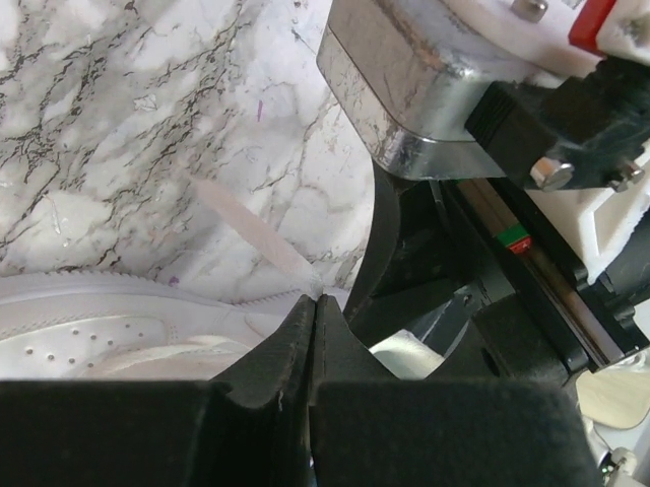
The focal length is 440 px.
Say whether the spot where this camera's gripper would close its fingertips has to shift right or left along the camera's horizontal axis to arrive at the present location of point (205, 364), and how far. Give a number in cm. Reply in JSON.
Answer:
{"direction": "left", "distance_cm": 5.2}

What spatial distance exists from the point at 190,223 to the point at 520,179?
0.220 m

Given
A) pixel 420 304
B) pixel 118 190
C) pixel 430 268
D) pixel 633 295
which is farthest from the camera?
pixel 118 190

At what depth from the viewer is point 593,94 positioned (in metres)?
0.060

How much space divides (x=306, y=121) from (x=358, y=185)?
0.070m

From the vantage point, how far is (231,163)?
26.2cm

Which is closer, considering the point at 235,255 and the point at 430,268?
the point at 430,268

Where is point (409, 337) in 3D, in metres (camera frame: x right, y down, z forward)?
(0.055, 0.060, 0.280)

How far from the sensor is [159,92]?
0.740ft

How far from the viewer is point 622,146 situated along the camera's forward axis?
0.207ft

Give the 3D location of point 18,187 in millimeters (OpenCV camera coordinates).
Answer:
(-137, -25, 200)

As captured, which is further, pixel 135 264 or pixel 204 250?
pixel 204 250

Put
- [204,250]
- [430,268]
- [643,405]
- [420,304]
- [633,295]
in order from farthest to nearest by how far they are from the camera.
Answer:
[643,405] > [204,250] > [420,304] > [430,268] > [633,295]

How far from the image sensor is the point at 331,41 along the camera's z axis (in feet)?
0.289

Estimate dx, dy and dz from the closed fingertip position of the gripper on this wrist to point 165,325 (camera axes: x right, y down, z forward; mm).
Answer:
(-68, 15, 46)

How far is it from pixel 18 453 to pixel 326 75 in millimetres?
81

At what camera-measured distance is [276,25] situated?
0.833 ft

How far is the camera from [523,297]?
10.6 cm

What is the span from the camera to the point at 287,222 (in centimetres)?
30.2

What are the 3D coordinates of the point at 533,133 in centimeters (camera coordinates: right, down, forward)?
(3.0, -1.6, 6.3)

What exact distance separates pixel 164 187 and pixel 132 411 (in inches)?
8.86

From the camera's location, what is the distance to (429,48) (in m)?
0.065

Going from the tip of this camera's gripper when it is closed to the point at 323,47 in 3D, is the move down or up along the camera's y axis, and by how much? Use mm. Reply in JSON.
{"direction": "up", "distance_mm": 61}

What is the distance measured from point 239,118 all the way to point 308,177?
6.5 centimetres

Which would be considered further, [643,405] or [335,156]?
[643,405]

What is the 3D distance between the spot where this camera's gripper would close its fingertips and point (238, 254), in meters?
0.146

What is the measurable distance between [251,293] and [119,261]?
0.091 m
